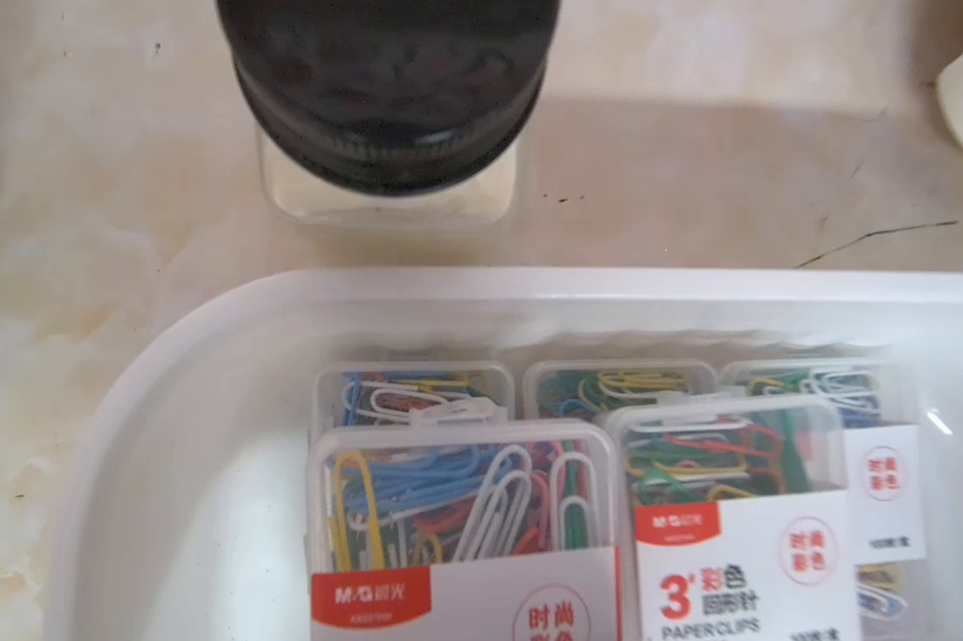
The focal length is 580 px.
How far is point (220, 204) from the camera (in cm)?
16.4
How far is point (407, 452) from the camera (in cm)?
9.5
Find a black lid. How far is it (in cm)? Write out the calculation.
Position in the image: (384, 42)
Opposite edges: (227, 44), (551, 44)
Apparent size = 551 - 227 = 324 px
Real size: about 3.8 cm
Depth = focal length * real size / apparent size = 580 * 3.8 / 324 = 6.8 cm
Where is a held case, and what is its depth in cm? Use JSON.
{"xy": [464, 545], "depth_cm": 9.0}
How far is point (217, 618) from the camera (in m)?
0.146
